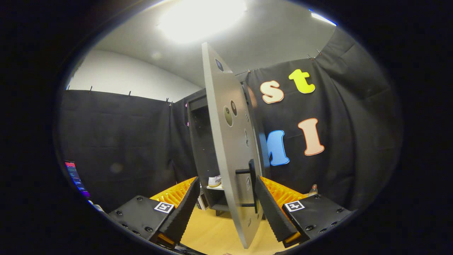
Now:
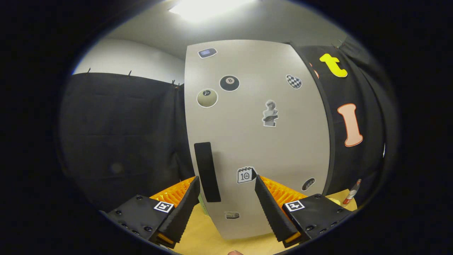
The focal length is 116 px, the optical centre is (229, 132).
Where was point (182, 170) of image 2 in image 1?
[177, 174]
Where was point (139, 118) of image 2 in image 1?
[140, 132]
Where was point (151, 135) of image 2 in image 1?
[151, 146]
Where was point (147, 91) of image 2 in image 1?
[145, 107]
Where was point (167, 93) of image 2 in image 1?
[162, 111]
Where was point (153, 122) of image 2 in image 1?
[152, 135]
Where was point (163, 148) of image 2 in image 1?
[161, 156]
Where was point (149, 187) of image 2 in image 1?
[149, 188]
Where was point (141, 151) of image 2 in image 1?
[143, 159]
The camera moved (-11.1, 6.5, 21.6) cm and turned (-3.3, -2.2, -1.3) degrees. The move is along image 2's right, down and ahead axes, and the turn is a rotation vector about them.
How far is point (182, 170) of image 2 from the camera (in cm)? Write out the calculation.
In image 1: (177, 174)
Lens distortion: too large to triangulate
Depth by eye ≈ 98.4 cm
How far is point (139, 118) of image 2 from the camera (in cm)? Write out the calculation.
In image 1: (140, 132)
Lens distortion: too large to triangulate
Depth by eye ≈ 85.3 cm
